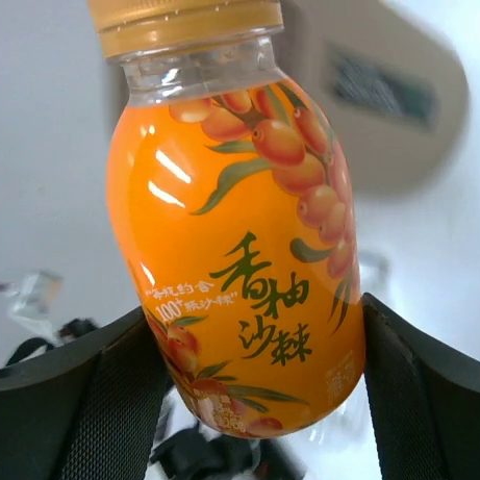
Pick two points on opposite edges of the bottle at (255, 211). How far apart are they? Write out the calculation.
Physical size ≈ 5.9 cm
Edge pixels: (112, 225), (352, 202)
Size in the image = sqrt((352 - 112)^2 + (225 - 202)^2) = 241 px
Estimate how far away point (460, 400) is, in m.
0.061
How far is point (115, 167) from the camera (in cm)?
9.3
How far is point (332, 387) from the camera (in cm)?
11.4
